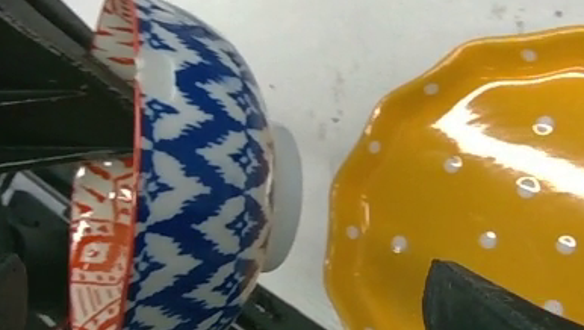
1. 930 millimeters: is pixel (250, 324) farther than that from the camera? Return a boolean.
False
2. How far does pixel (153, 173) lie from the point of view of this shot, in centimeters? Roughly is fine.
~14 centimeters.
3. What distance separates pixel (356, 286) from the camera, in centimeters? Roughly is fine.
~34 centimeters.
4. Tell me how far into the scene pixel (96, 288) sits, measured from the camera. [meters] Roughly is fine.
~0.22 meters.
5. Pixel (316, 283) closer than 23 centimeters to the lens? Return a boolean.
False
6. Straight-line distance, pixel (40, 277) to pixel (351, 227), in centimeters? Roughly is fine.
~25 centimeters.
